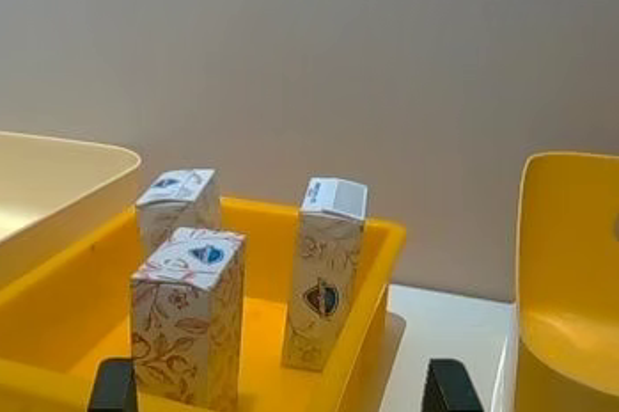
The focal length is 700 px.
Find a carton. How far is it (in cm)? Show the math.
Location: (332, 213)
Edges: (312, 370), (337, 180)
Size in the image = √((337 - 312)² + (370 - 180)²) = 192 px
Actual size ≈ 11.1 cm
Depth = focal length · actual size / size in the image = 700 · 11.1 / 192 = 40.5 cm
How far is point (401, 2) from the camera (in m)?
0.46
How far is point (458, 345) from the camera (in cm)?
45.2
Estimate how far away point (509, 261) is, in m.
0.50
